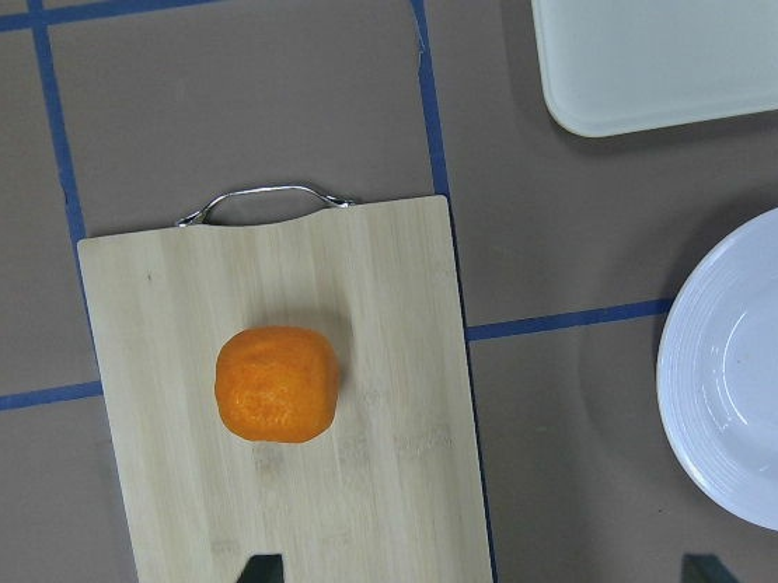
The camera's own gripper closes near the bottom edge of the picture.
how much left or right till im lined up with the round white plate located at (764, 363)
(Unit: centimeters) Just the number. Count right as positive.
+22.0
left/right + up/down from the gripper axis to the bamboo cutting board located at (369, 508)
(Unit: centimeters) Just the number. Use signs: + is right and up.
-5.4, -9.1
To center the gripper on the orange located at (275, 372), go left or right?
left
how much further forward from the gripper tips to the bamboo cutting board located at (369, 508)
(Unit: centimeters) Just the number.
27.9
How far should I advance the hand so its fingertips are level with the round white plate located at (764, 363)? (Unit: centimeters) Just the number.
29.5
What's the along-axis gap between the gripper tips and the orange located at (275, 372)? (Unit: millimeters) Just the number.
210
